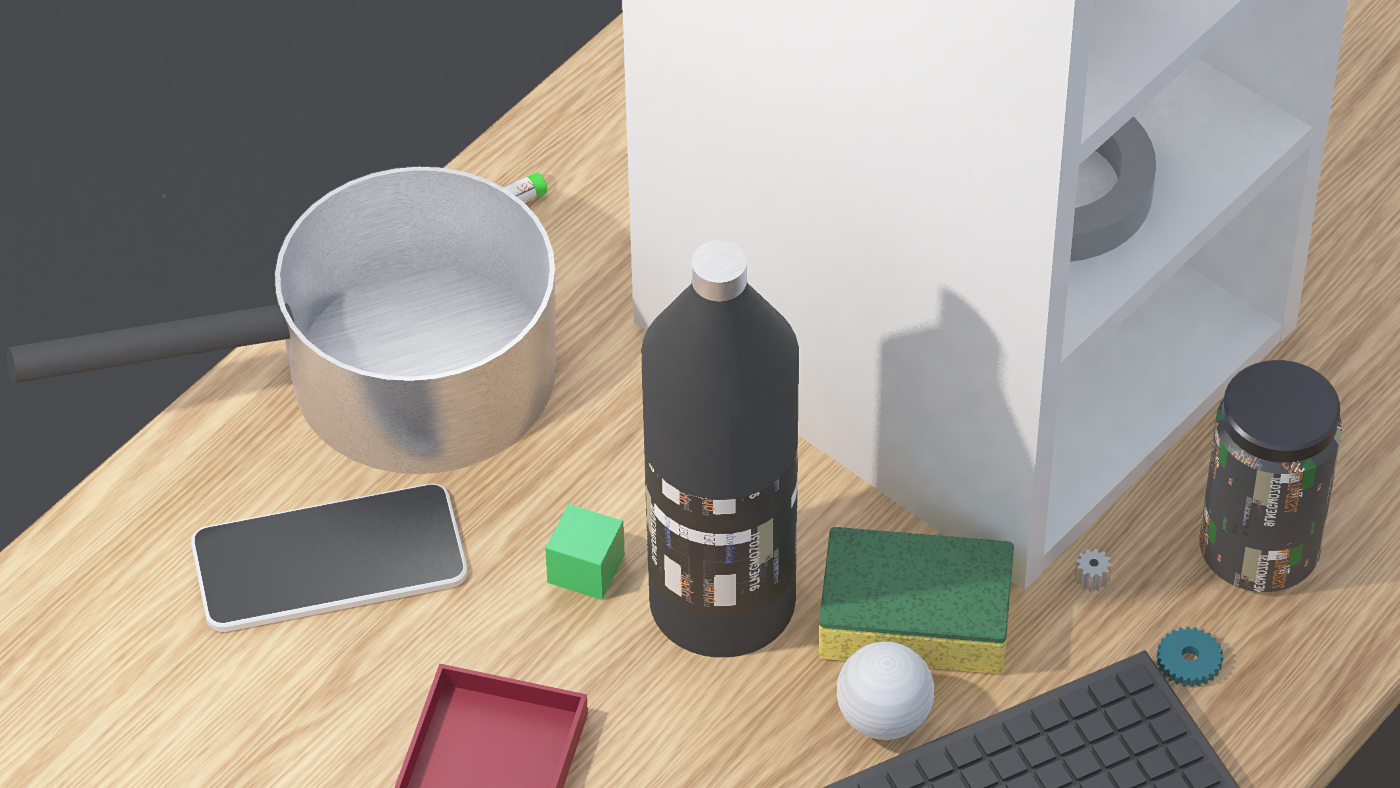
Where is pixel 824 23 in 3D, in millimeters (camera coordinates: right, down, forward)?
(68, -202, 2313)

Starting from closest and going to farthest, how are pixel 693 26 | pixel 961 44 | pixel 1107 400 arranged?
pixel 961 44 → pixel 693 26 → pixel 1107 400

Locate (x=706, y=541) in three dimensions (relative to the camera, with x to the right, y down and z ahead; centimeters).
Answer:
(0.4, 8.4, 242.2)

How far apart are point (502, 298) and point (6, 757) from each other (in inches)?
17.42

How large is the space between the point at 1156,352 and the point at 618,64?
428 mm

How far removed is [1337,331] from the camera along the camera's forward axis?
8.733 ft

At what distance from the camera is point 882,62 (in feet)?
7.54

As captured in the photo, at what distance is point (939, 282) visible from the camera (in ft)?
7.85

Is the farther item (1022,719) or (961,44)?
(1022,719)

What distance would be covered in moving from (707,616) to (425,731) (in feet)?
0.58

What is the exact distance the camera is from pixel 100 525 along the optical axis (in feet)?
8.45

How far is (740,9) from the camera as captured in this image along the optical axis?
2363 millimetres

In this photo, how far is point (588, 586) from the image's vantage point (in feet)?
8.31

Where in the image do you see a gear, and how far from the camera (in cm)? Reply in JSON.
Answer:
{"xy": [1093, 570], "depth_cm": 252.9}

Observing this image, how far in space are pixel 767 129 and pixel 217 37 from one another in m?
1.49

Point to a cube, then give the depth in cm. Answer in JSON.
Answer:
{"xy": [585, 551], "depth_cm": 251.6}

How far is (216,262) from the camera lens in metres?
3.66

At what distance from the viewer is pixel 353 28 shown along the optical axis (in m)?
3.83
